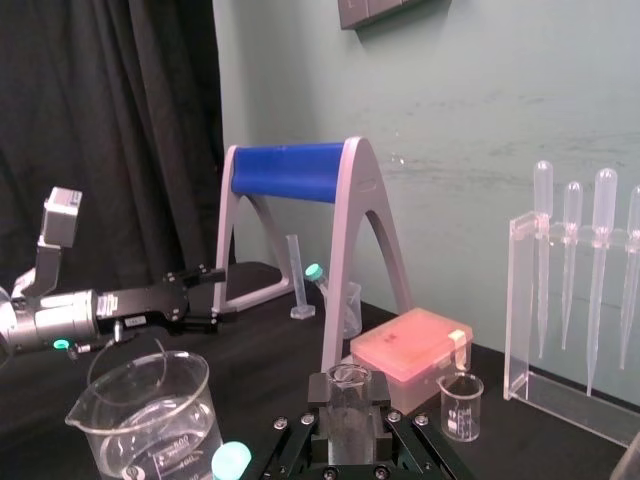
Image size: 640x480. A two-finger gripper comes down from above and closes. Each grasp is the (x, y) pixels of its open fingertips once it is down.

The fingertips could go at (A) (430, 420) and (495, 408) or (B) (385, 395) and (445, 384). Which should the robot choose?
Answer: A

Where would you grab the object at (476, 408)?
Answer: [[427, 407], [495, 415]]

